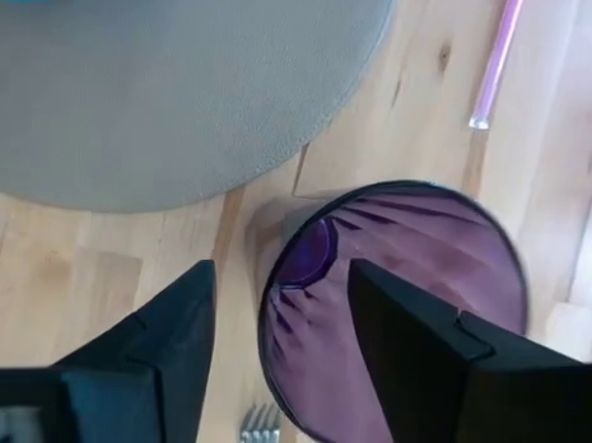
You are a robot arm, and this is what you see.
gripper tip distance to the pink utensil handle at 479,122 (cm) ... 25.1
